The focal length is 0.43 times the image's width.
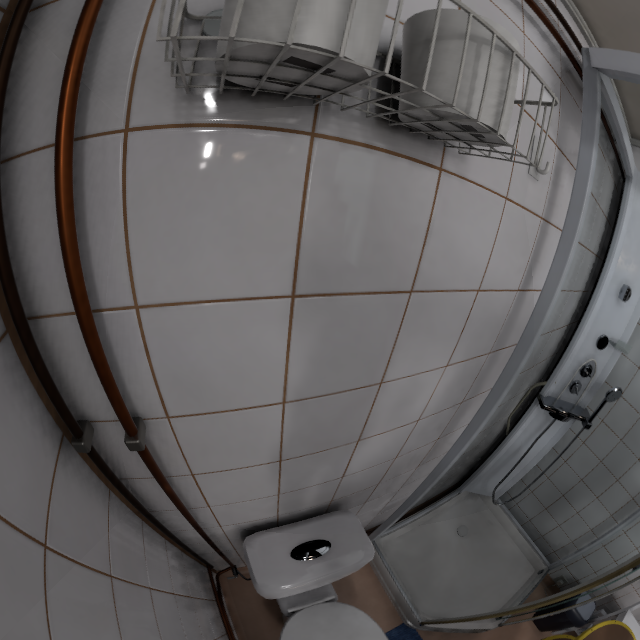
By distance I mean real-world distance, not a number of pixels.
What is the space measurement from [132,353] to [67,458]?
18.9 cm

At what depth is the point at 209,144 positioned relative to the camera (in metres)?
0.168

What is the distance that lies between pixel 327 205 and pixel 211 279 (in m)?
0.123

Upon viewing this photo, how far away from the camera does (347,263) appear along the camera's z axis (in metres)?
0.271

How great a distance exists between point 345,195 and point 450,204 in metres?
0.142

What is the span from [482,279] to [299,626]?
45.54 inches

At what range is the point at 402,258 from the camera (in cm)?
29.4

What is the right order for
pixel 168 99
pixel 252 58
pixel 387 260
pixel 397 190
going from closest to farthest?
pixel 252 58 < pixel 168 99 < pixel 397 190 < pixel 387 260

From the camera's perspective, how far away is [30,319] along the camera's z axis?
0.161 metres

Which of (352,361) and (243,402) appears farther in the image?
(352,361)

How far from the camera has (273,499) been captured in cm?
50.2

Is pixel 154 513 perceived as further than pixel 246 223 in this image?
Yes

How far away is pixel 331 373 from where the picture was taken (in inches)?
13.67

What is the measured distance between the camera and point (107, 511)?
0.824ft

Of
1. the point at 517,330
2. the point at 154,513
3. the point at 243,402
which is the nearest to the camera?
the point at 243,402

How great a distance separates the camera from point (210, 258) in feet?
0.712

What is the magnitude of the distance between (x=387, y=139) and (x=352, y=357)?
25.7 centimetres

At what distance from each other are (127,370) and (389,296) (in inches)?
12.12

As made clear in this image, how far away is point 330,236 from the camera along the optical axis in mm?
249

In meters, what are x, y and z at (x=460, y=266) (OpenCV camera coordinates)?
(0.195, -0.074, 0.339)

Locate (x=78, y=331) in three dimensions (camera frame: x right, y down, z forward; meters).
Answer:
(-0.235, 0.011, 0.192)

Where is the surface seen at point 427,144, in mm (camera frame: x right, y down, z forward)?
(113, -184, 229)
